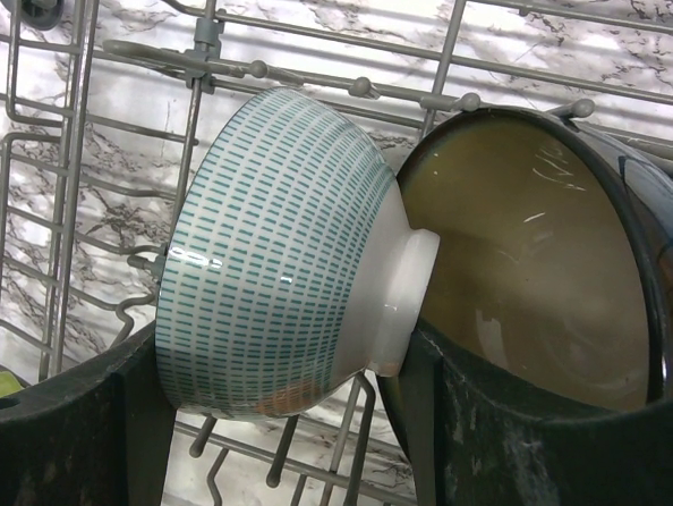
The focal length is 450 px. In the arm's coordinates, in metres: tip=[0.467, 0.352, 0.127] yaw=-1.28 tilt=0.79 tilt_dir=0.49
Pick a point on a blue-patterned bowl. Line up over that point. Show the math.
Blue-patterned bowl: pixel (299, 267)
Where the gripper would land: (296, 320)
Gap right in the picture: about 0.009 m
Gap up in the picture: about 0.021 m
Picture right, in the arm's axes = (cos(yaw), sin(yaw)) = (cos(-1.28), sin(-1.28)) = (0.287, -0.958)
Picture up, in the arm's axes = (-sin(yaw), cos(yaw)) = (0.958, 0.287)
Move = gap right * picture right + gap up * picture up = 0.009 * (0.287, -0.958) + 0.021 * (0.958, 0.287) = (0.023, -0.003) m
New position = tip + move = (0.467, 0.352) + (0.023, -0.003) = (0.490, 0.349) m
Distance to move = sqrt(0.023^2 + (-0.003)^2) = 0.023 m
Lined up before the move (within 0.02 m)? 0.023 >= 0.02, so no
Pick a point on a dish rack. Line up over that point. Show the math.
Dish rack: pixel (52, 125)
Where the gripper would land: (296, 320)
Gap right in the picture: about -0.167 m
Gap up in the picture: about 0.091 m
Picture right, in the arm's axes = (cos(yaw), sin(yaw)) = (cos(-1.28), sin(-1.28)) = (0.287, -0.958)
Picture up, in the arm's axes = (-sin(yaw), cos(yaw)) = (0.958, 0.287)
Move = gap right * picture right + gap up * picture up = -0.167 * (0.287, -0.958) + 0.091 * (0.958, 0.287) = (0.039, 0.186) m
New position = tip + move = (0.467, 0.352) + (0.039, 0.186) = (0.506, 0.538) m
Distance to move = sqrt(0.039^2 + 0.186^2) = 0.190 m
Lined up before the move (within 0.02 m)? 0.190 >= 0.02, so no
